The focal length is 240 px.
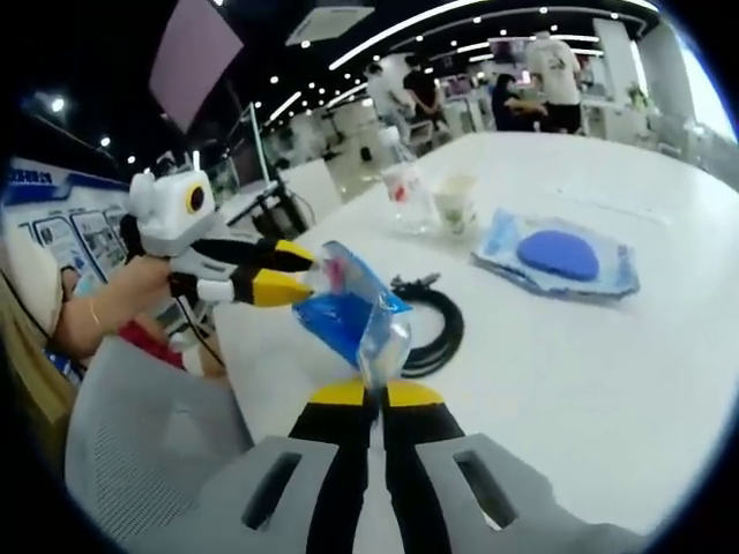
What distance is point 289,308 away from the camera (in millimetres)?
366

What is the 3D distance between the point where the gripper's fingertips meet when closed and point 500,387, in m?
0.11

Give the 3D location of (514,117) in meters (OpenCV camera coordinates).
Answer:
(1.297, -1.443, 1.659)

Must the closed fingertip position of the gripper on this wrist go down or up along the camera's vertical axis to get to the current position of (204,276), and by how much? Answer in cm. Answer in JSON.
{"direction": "up", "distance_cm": 5.2}

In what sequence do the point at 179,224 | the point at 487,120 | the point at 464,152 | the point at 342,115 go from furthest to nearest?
the point at 342,115
the point at 487,120
the point at 464,152
the point at 179,224

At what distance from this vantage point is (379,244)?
0.42 meters

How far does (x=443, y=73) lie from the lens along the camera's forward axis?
2.43 metres

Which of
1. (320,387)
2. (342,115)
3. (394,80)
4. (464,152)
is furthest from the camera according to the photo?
(342,115)

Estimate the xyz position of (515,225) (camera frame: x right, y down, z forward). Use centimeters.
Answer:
(19.7, -6.6, 29.8)

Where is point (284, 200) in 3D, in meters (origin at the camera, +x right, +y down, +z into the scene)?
(-0.316, -0.254, 0.796)

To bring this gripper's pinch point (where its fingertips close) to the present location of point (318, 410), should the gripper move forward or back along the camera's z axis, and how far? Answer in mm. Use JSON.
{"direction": "back", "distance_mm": 52}

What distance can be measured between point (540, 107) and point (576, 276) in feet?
7.89

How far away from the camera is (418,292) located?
278 mm

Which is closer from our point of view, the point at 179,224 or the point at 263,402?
the point at 179,224

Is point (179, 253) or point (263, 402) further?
point (263, 402)

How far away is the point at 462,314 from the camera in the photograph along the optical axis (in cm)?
24.4

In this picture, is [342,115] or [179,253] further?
[342,115]

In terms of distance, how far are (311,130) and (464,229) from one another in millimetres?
5133

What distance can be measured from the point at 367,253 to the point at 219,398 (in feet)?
1.06

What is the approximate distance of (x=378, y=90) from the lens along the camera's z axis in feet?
9.08

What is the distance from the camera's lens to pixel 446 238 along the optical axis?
0.36 metres

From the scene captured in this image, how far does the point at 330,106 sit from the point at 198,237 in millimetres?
5229

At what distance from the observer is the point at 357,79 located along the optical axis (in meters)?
3.75

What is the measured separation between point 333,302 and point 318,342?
0.12m

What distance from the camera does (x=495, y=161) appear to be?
0.56 meters

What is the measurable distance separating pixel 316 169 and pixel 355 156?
317.5 centimetres

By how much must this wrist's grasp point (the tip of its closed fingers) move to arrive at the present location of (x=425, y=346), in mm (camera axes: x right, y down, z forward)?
(37, 16, 95)
